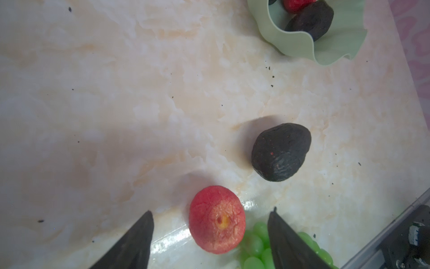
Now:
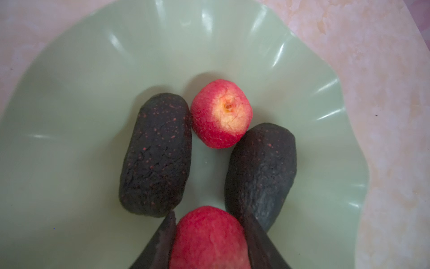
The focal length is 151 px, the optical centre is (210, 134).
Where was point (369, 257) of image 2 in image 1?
[351, 128]
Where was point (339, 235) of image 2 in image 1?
[348, 54]
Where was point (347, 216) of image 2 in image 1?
[352, 50]
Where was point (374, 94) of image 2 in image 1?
[367, 50]
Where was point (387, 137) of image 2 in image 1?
[371, 76]
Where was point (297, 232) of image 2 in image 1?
[325, 55]
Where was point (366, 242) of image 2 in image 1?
[351, 120]
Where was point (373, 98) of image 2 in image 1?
[366, 52]
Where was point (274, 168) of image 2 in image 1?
[323, 10]
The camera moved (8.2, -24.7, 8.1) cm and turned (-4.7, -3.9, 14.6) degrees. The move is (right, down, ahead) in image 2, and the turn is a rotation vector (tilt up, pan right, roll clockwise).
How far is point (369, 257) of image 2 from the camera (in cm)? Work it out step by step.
In image 1: (351, 128)
Lens distortion: small, but non-square pixels can throw off triangulation
Depth ≈ 18.8 cm
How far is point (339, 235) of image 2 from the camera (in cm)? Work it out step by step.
In image 1: (348, 54)
Lens distortion: small, but non-square pixels can throw off triangulation
Depth ≈ 11.5 cm
